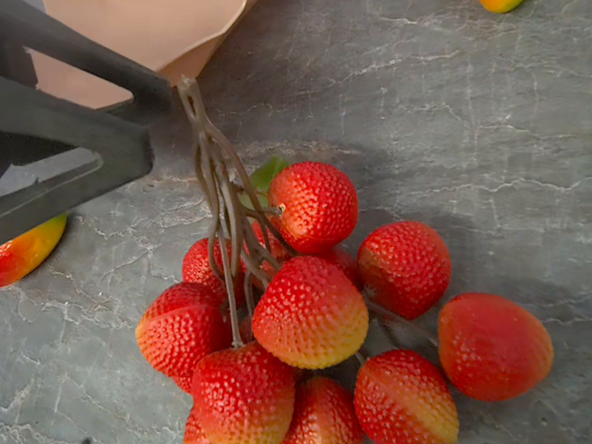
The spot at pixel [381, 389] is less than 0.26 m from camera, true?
Yes
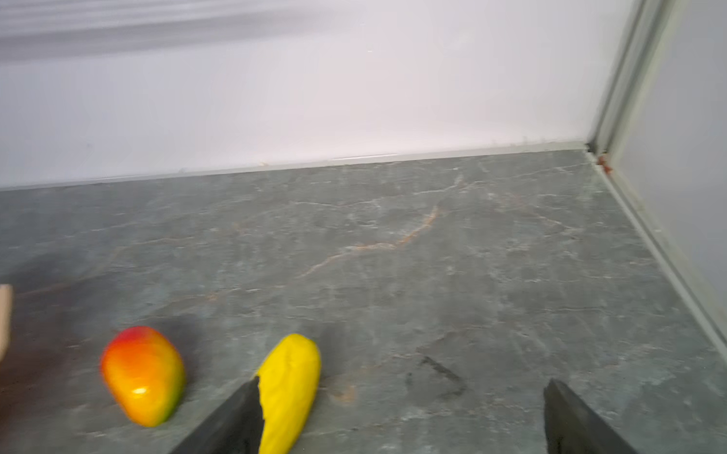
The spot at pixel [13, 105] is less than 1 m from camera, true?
Yes
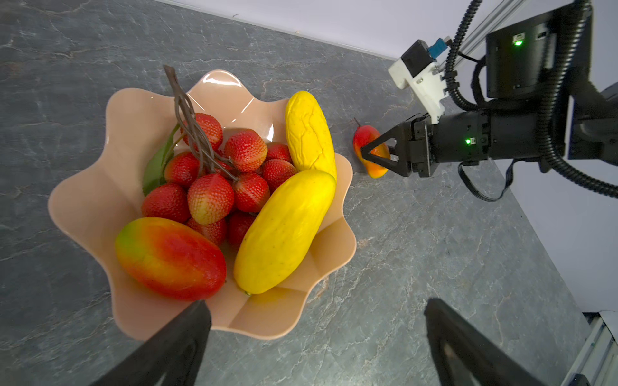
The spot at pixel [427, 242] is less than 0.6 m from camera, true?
Yes
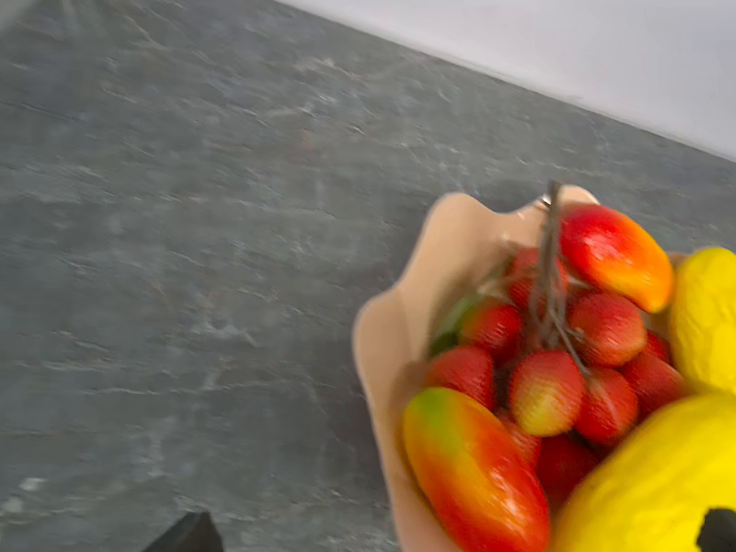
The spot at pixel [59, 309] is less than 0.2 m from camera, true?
No
